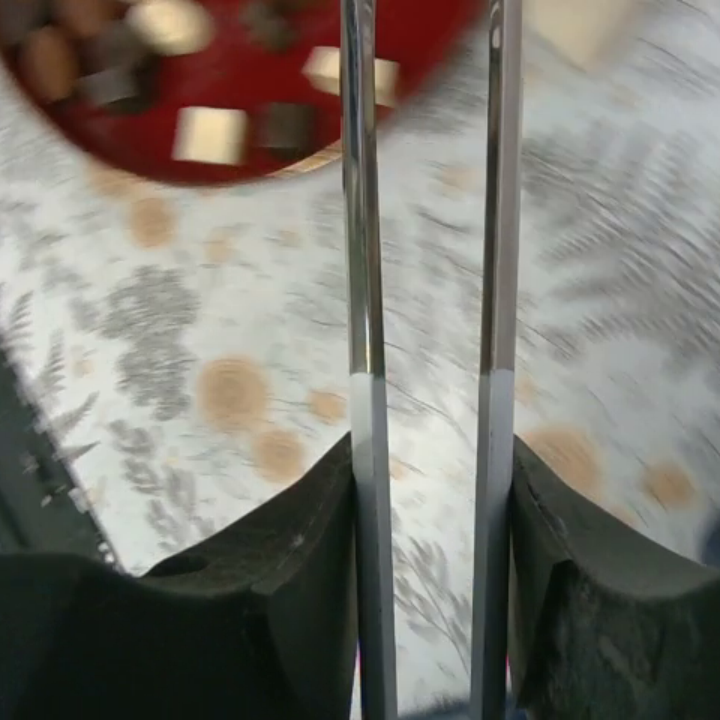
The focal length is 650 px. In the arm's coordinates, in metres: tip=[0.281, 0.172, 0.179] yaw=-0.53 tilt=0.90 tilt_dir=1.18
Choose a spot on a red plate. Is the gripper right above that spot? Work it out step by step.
Red plate: at (233, 75)
Where the gripper would land: (500, 408)
Gap right in the image ≈ -0.137 m
Gap up in the image ≈ 0.174 m
Image right, in the arm's axes = (cos(yaw), sin(yaw)) = (cos(-0.53), sin(-0.53)) = (0.863, -0.506)
Image up, in the arm's axes = (-sin(yaw), cos(yaw)) = (0.506, 0.863)
Move = gap right × image right + gap up × image up = -0.137 × (0.863, -0.506) + 0.174 × (0.506, 0.863) = (-0.030, 0.219) m
Goal = tip + move = (0.281, 0.172) + (-0.030, 0.219) = (0.251, 0.391) m
Distance to move = √((-0.030)² + 0.219²) = 0.221 m
Lined up (within 0.02 m)? 0.221 ≥ 0.02, so no
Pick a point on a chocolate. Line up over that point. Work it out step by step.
Chocolate: at (48, 56)
Where the gripper would land: (500, 408)
Gap right in the image ≈ -0.233 m
Gap up in the image ≈ 0.187 m
Image right, in the arm's axes = (cos(yaw), sin(yaw)) = (cos(-0.53), sin(-0.53)) = (0.863, -0.506)
Image up, in the arm's axes = (-sin(yaw), cos(yaw)) = (0.506, 0.863)
Move = gap right × image right + gap up × image up = -0.233 × (0.863, -0.506) + 0.187 × (0.506, 0.863) = (-0.106, 0.279) m
Goal = tip + move = (0.281, 0.172) + (-0.106, 0.279) = (0.175, 0.451) m
Distance to move = √((-0.106)² + 0.279²) = 0.298 m
Lined up before the move (within 0.02 m)? 0.298 ≥ 0.02, so no
